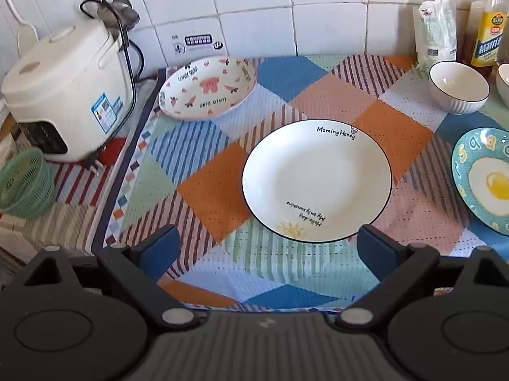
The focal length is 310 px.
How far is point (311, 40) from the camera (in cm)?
60.5
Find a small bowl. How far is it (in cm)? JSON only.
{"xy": [458, 88], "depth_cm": 47.5}
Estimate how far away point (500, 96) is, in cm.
45.9
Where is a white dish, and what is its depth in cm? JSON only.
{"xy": [317, 180], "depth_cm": 42.1}
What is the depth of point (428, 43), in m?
0.509
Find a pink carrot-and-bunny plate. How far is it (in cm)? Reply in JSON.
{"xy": [205, 88], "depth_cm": 61.3}
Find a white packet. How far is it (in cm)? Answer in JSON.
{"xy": [435, 23], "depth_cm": 48.6}
